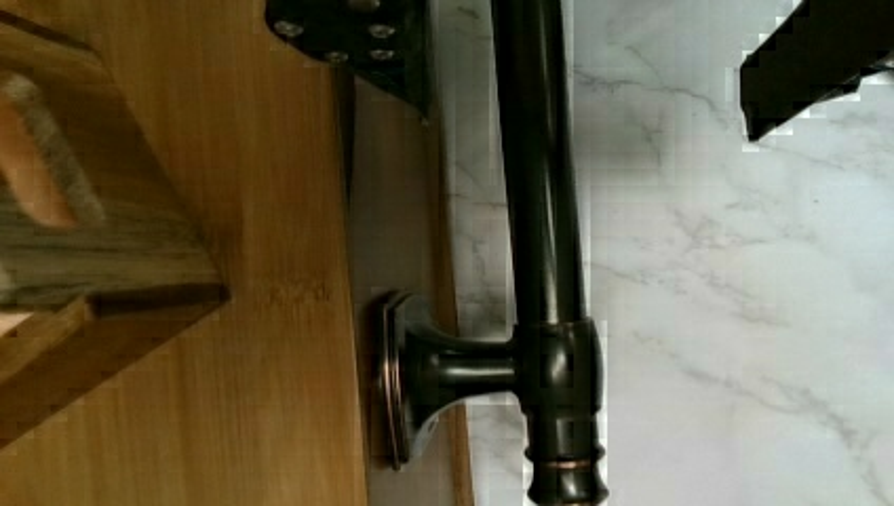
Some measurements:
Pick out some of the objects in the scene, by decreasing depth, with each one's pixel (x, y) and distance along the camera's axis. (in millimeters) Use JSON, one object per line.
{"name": "dark bronze metal handle", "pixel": [551, 361], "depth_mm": 191}
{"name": "wooden box", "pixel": [102, 264], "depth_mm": 131}

